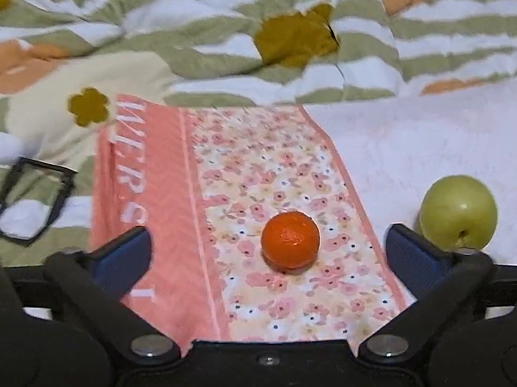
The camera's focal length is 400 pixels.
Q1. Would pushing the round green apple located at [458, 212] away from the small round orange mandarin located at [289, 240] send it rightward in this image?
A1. yes

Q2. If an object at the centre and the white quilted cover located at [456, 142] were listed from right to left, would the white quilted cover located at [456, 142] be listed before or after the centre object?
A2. before

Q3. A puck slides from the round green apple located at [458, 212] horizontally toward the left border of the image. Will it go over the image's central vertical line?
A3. yes

